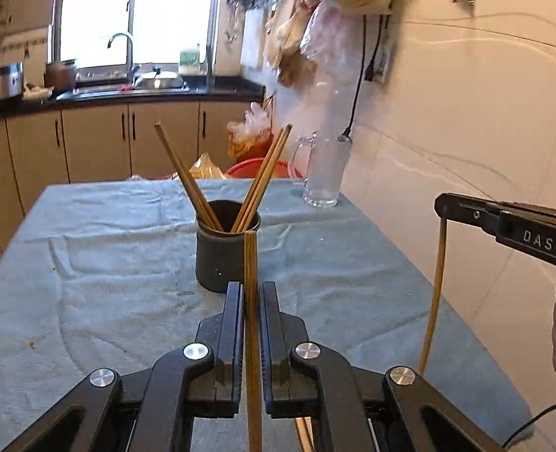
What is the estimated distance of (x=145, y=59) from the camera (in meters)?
1.719

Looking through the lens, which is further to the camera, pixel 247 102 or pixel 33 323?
pixel 247 102

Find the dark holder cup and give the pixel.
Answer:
(227, 248)

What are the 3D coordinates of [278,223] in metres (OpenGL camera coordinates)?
(0.001, 0.005, -0.578)

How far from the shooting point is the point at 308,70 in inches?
41.25

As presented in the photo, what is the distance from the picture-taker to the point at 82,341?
0.923 ft

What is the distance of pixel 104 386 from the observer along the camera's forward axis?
0.194ft

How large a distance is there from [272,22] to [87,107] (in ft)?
3.244

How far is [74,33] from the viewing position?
4.695ft

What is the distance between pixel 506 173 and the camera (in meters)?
0.425

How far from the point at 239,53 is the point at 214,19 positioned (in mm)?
306

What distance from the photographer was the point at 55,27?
130.9cm

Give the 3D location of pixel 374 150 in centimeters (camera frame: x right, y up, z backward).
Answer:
(26.2, 19.9, -77.4)

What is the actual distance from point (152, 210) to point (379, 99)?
61.8cm

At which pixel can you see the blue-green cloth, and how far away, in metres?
[94, 277], 0.371 metres

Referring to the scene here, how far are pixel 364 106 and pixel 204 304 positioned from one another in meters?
0.687

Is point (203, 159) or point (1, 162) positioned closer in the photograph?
point (203, 159)

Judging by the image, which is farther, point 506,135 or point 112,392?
point 506,135

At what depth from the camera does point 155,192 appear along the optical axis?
0.609 meters
